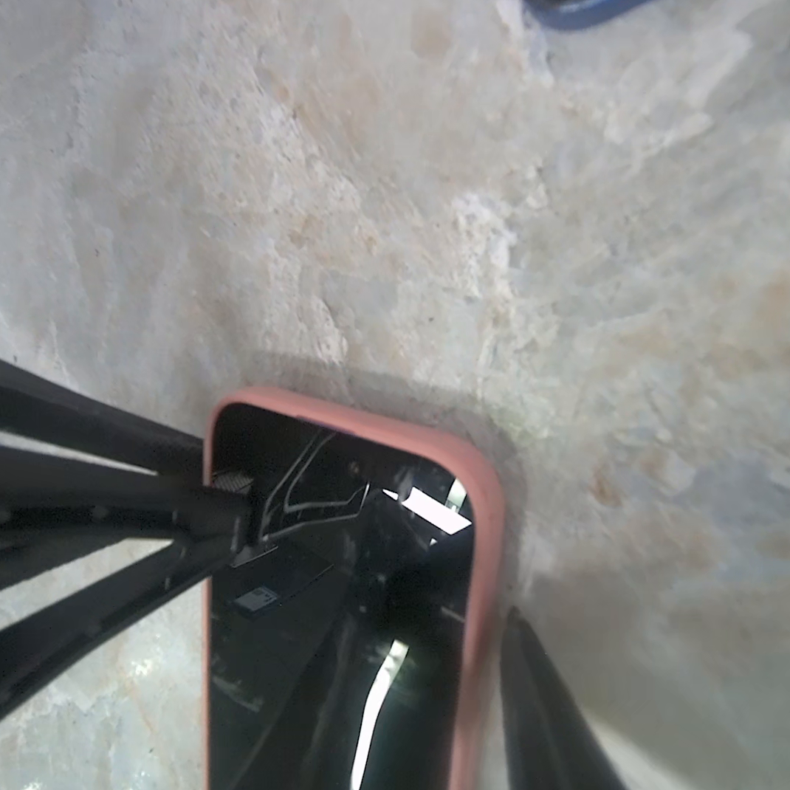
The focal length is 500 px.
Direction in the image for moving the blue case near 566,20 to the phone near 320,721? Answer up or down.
Down.
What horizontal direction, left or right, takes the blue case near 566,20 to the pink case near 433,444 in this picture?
Left.
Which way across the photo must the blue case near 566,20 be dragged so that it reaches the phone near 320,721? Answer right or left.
Left.
